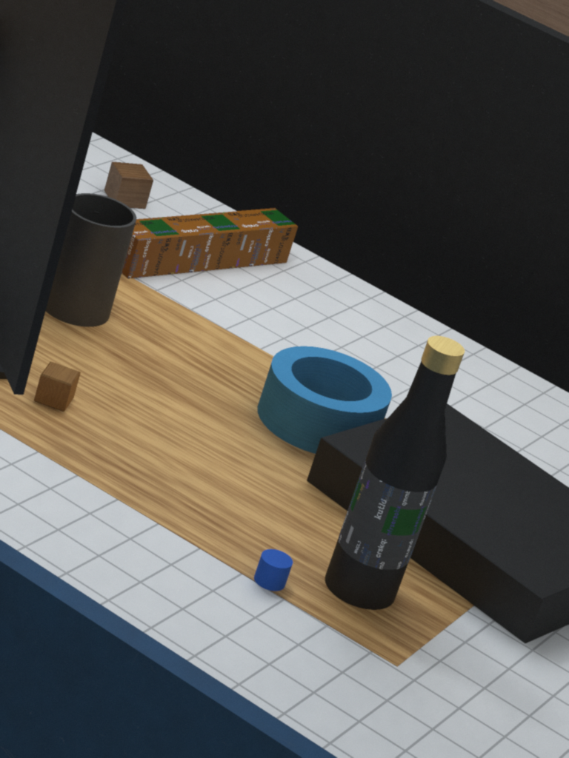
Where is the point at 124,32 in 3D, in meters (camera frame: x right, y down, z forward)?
(-0.184, -0.401, 2.685)

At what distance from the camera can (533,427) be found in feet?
7.327

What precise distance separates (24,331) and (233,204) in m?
0.898

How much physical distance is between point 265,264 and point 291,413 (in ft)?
1.160

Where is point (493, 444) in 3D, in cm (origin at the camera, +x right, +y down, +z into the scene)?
(18.7, 5.9, 207.7)

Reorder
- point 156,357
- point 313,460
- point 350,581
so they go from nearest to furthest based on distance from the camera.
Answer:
point 350,581 < point 313,460 < point 156,357

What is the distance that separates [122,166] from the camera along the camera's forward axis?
94.89 inches

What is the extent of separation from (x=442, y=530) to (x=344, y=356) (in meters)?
0.270

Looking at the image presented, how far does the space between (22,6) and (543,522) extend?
2.013 feet

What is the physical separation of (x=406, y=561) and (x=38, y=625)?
399 millimetres

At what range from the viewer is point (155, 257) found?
7.458 feet

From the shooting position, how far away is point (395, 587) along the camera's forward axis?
6.142ft

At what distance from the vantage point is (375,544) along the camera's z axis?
1.841 meters

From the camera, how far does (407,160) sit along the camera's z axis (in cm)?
252.7

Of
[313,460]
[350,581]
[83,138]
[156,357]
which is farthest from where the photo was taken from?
[156,357]

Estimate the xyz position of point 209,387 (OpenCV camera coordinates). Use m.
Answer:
(-0.069, 0.008, 2.120)

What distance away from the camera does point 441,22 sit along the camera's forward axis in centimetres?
246.0

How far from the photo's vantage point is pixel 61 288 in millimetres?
2139

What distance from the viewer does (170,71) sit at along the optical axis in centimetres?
266.4

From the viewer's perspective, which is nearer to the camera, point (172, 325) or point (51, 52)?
point (51, 52)

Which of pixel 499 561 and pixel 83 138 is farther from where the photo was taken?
pixel 499 561

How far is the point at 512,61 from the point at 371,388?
49.6 cm

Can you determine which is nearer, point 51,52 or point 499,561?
point 51,52
